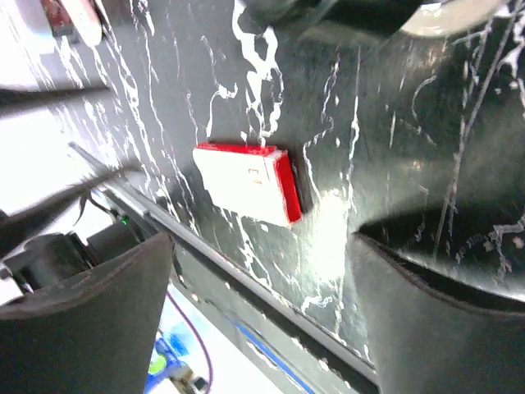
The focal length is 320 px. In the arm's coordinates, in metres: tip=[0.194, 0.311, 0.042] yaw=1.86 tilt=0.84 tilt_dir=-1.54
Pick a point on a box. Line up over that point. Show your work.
Box: at (246, 185)
Where the gripper would land: (308, 210)
Offset right in the image ≈ -0.034 m
Offset up in the image ≈ 0.004 m
Image right, in the arm's axes = (cos(yaw), sin(yaw)) = (cos(1.86), sin(1.86)) = (-0.285, 0.958)
Image up, in the arm's axes = (-sin(yaw), cos(yaw)) = (-0.958, -0.285)
Move = offset right × image right + offset up × image up = -0.034 × (-0.285, 0.958) + 0.004 × (-0.958, -0.285) = (0.006, -0.034) m
New position = tip + move = (0.194, 0.311) + (0.006, -0.034) = (0.200, 0.277) m
Distance to move = √(0.006² + (-0.034)²) = 0.035 m
Lined up before the move (within 0.02 m)? 0.035 ≥ 0.02, so no
